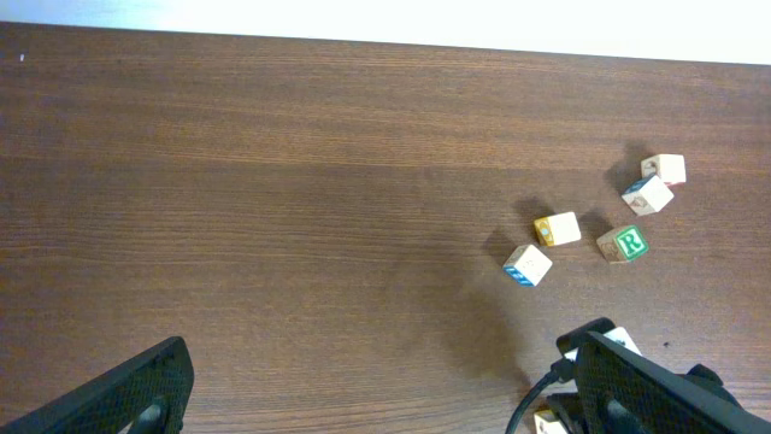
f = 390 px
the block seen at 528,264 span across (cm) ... 3.6
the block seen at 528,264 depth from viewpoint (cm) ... 39.3
